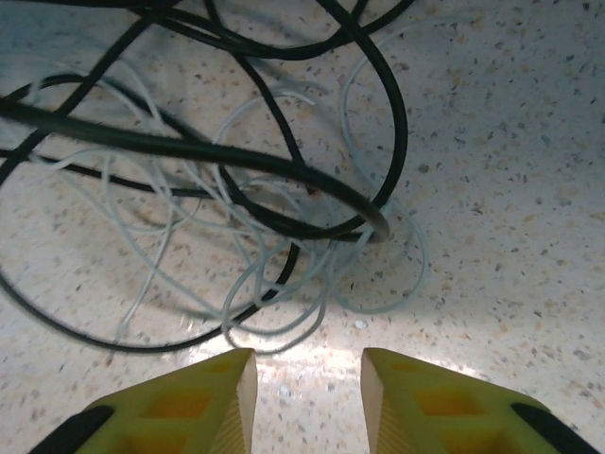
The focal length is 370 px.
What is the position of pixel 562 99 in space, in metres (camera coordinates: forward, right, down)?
(0.125, 0.089, -0.045)

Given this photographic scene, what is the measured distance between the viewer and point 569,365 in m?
0.133

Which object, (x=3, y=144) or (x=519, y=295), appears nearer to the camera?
(x=519, y=295)

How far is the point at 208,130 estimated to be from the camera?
14.2 centimetres

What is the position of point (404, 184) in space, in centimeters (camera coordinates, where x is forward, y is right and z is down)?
(13.5, 3.6, -1.7)

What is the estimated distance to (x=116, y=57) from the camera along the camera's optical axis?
0.141 meters

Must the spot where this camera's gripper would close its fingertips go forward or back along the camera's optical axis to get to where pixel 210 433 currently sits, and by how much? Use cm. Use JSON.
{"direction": "back", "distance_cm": 3.6}

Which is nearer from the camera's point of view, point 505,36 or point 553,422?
point 553,422

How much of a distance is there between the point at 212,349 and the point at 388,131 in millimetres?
109

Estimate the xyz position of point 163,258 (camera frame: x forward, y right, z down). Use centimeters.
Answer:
(14.9, -5.7, 1.1)

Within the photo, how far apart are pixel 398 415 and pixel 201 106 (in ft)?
0.409

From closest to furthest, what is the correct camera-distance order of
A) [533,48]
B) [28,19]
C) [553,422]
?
[553,422]
[533,48]
[28,19]

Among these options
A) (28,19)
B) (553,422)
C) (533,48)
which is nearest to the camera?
(553,422)

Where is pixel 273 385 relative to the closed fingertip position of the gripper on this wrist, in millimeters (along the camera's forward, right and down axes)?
(55, -14, 28)

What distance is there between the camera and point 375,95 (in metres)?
0.133

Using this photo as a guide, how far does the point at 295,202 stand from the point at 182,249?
49 millimetres

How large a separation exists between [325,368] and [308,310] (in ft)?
0.079

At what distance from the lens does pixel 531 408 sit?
62 millimetres

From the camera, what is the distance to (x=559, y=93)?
12.5cm

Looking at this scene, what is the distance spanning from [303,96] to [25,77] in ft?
0.376

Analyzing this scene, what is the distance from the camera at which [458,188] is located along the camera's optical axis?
0.132 metres

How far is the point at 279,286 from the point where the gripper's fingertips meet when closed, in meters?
0.052

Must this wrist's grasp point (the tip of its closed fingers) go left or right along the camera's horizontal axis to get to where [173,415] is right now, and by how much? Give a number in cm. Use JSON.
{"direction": "left", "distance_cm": 2.7}

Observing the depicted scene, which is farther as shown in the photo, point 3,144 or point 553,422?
point 3,144

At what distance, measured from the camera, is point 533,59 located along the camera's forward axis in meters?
0.125

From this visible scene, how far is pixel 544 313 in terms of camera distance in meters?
0.133

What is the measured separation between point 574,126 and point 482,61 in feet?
0.125
